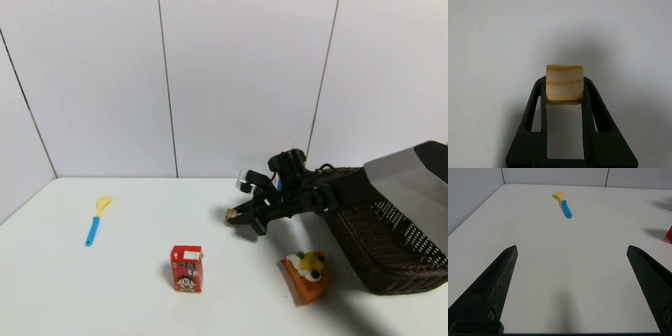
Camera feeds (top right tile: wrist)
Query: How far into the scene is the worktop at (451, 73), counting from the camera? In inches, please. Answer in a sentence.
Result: Seen from the camera, the worktop at (451, 73) lies at a depth of 5.7 inches.
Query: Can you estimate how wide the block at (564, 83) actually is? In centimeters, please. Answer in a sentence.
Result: The physical width of the block at (564, 83) comes out to 2.8 centimeters.
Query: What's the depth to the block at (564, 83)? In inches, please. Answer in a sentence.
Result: In camera coordinates, the block at (564, 83) has a depth of 4.7 inches.
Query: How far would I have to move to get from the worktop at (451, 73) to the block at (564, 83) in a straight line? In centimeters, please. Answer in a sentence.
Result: The 3D distance between the worktop at (451, 73) and the block at (564, 83) comes to 10.5 centimeters.
